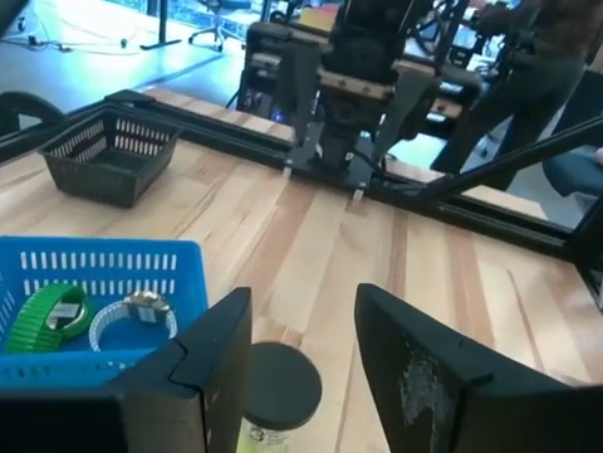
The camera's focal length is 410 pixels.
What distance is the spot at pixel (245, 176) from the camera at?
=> 57.1 centimetres.
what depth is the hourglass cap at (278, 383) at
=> 19.3 centimetres.
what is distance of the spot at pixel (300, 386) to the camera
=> 19.4 centimetres.
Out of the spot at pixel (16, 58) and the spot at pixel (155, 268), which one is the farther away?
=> The spot at pixel (16, 58).
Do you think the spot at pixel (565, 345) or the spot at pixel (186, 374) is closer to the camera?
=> The spot at pixel (186, 374).
